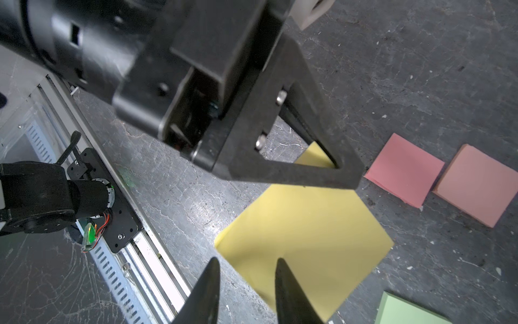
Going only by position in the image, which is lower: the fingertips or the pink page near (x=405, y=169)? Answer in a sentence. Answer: In the image, the fingertips appear lower than the pink page near (x=405, y=169).
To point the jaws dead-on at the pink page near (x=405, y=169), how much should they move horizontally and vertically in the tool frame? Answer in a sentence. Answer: It's 22.9 cm right and 4.0 cm down in the gripper's frame.
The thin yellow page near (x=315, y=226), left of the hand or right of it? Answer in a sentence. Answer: To reach the thin yellow page near (x=315, y=226), the hand has to go right.
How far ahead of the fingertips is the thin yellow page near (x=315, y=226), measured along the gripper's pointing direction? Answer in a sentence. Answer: For the fingertips to be even with the thin yellow page near (x=315, y=226), the arm must advance 1.5 cm.
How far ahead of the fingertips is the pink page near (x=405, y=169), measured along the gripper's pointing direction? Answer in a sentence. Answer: In the gripper's forward direction, the gap from the tips to the pink page near (x=405, y=169) measures 17.5 cm.
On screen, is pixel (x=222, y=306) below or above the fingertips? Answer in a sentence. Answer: In the image, pixel (x=222, y=306) is below the fingertips.
